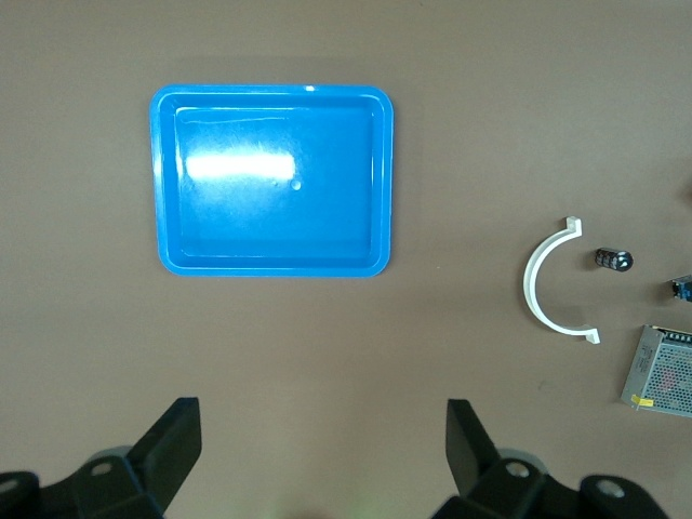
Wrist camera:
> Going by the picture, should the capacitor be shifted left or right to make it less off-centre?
left
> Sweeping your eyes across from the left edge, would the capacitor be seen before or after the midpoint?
after
